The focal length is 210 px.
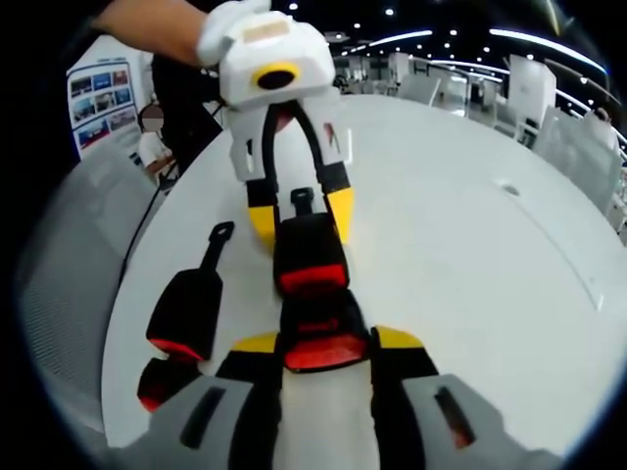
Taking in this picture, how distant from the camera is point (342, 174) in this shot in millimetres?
159

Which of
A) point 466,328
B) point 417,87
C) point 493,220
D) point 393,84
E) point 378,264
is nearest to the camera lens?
point 466,328

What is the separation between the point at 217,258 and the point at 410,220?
197 millimetres

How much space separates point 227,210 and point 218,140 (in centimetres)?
52.1

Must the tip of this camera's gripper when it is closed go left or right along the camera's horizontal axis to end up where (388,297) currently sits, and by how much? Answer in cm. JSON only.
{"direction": "right", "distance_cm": 4.6}

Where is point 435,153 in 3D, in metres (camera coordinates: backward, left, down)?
(-0.332, -0.223, -0.169)

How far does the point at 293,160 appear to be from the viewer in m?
0.343

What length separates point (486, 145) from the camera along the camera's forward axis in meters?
0.389

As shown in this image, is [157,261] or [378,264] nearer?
[378,264]

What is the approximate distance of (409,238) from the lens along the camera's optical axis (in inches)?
7.15

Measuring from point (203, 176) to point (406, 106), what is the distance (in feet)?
3.013

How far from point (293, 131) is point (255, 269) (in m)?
0.461

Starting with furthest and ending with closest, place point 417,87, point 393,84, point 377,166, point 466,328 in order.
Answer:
point 393,84 > point 417,87 > point 377,166 > point 466,328

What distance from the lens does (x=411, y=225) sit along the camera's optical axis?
7.61 inches

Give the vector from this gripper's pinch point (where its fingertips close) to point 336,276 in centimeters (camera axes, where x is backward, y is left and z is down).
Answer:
(-0.9, -0.6, -3.8)

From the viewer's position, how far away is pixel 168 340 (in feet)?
0.310

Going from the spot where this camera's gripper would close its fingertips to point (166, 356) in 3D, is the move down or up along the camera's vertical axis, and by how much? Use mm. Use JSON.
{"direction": "down", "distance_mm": 33}

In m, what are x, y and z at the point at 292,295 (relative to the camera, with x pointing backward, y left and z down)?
(-0.136, 0.019, 0.037)

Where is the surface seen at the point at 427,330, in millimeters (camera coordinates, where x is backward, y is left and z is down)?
(-119, -73, 62)

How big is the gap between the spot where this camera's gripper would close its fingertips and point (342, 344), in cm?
2.9

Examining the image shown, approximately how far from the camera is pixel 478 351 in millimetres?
97

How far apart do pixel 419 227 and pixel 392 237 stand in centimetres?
3.4

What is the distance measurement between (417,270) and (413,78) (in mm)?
1681

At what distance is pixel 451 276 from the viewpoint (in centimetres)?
14.6

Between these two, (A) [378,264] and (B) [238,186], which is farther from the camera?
(B) [238,186]

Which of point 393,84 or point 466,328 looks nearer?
point 466,328

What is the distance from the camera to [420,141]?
38.3 cm
